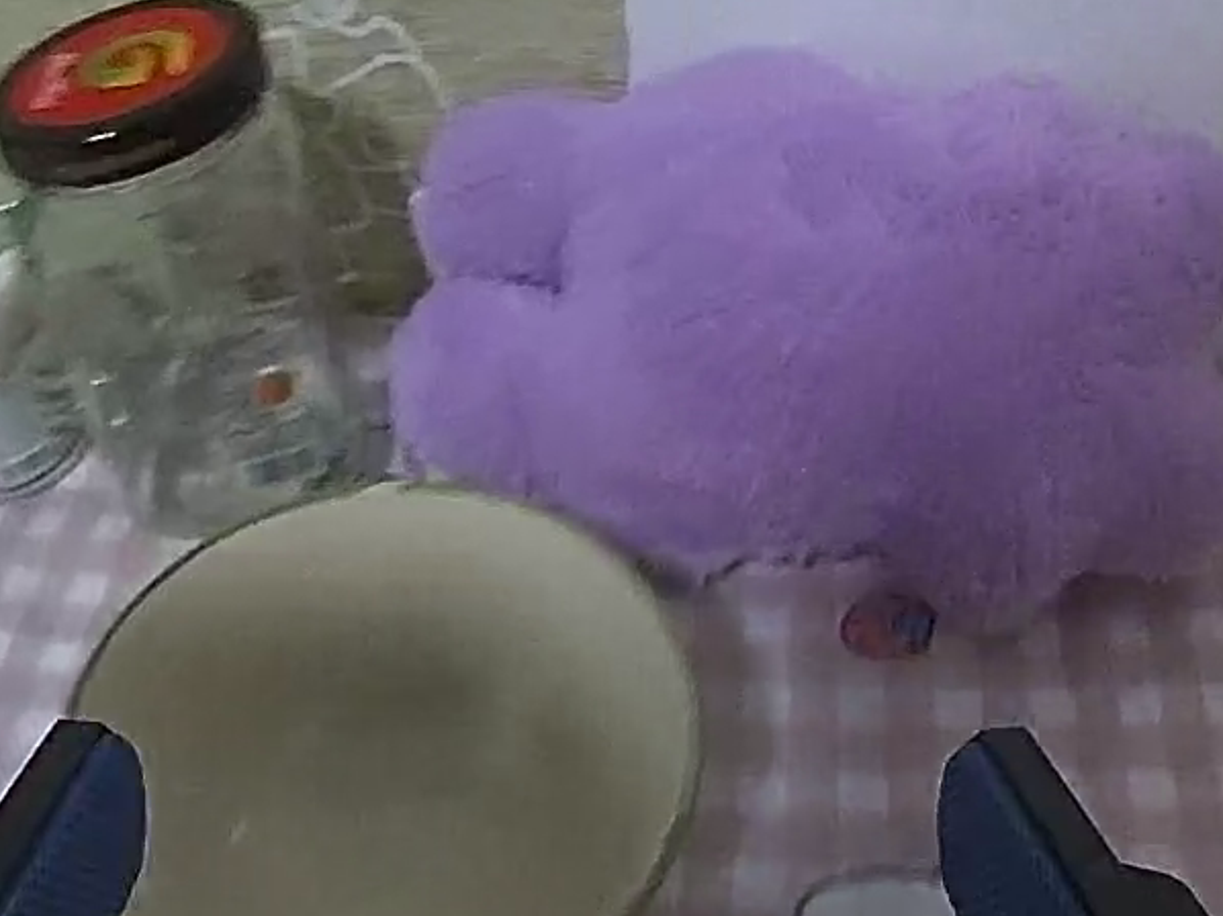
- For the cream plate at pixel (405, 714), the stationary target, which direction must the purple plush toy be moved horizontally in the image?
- Left.
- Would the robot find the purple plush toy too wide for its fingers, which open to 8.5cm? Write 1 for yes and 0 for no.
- 1
